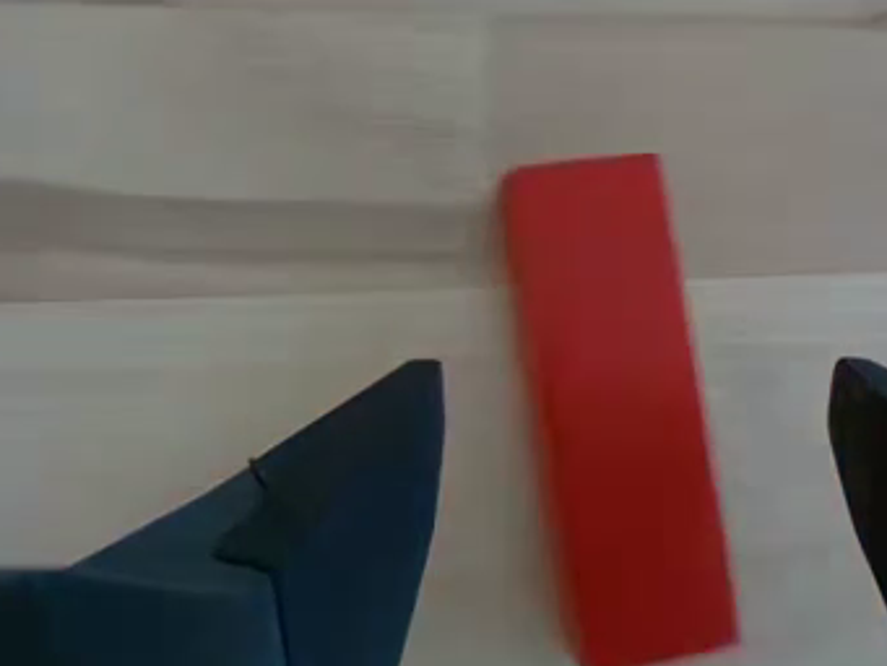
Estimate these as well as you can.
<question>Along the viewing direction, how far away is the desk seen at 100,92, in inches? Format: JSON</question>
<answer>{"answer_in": 4.9}</answer>
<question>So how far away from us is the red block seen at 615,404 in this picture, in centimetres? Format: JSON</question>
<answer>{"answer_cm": 13.0}</answer>
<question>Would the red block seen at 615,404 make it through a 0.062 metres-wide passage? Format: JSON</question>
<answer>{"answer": true}</answer>
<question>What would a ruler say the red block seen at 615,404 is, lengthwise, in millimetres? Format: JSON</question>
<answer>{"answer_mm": 78}</answer>
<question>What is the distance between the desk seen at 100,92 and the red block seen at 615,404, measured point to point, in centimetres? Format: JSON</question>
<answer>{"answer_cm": 9.1}</answer>
